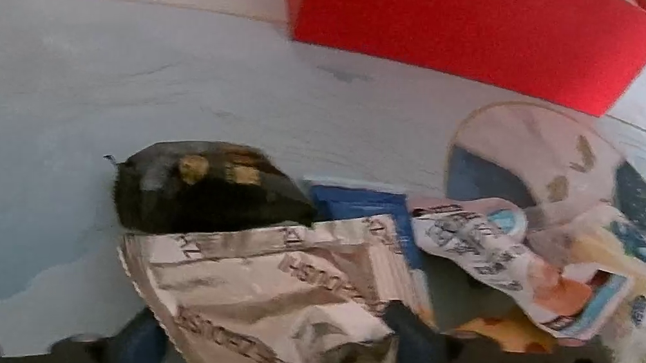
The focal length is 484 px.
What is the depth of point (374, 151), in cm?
24.9
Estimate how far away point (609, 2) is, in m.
0.242
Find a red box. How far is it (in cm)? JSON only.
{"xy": [461, 25], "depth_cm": 27.4}
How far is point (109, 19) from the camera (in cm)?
26.5
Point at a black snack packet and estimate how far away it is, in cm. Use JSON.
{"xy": [203, 193], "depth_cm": 17.1}
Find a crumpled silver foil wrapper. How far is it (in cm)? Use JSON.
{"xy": [280, 283], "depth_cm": 14.2}
